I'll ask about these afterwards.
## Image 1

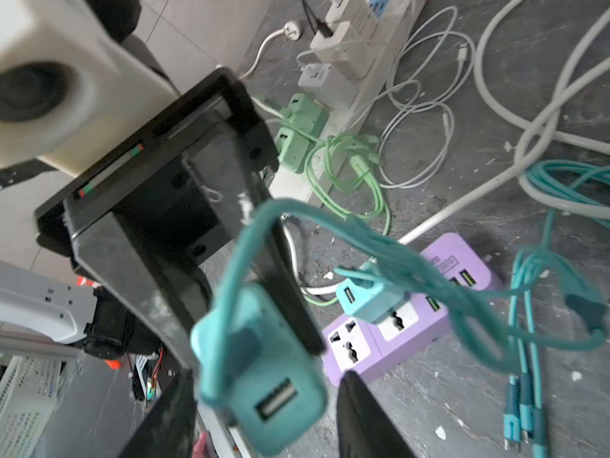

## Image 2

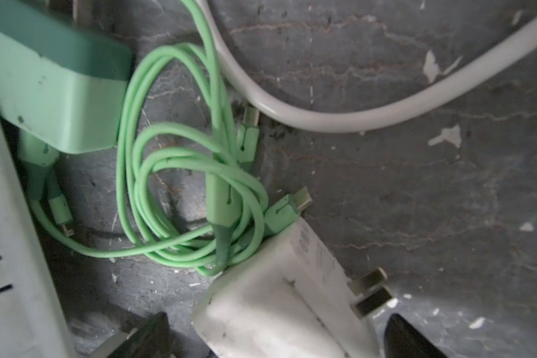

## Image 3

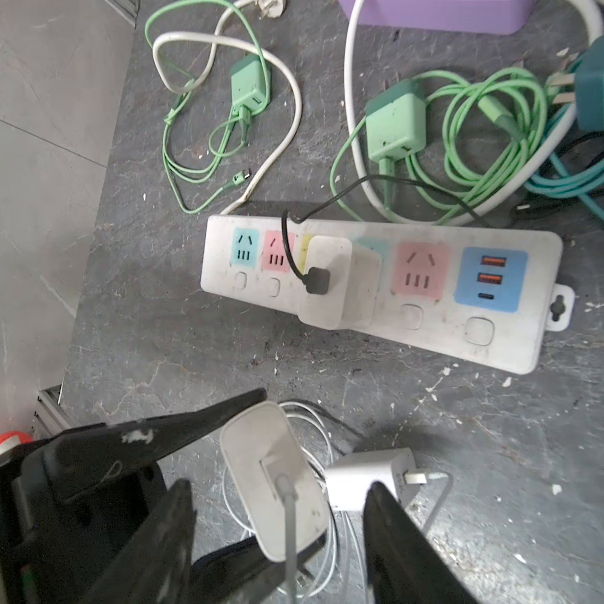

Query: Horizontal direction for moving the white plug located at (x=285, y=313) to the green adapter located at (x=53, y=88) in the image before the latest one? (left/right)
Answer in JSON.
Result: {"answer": "left"}
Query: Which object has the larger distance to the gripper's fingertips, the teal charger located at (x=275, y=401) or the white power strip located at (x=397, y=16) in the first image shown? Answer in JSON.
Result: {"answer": "white power strip"}
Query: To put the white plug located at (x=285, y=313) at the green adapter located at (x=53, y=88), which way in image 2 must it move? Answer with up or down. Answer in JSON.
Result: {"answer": "up"}
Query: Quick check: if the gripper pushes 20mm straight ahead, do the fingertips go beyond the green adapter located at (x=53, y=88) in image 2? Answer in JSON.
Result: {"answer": false}
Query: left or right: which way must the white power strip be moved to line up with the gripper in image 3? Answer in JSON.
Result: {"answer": "left"}
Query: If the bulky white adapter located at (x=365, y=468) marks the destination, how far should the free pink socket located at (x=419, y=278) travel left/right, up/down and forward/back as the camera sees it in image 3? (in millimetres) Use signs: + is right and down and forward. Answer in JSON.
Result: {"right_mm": -39, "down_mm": 119, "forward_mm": -9}
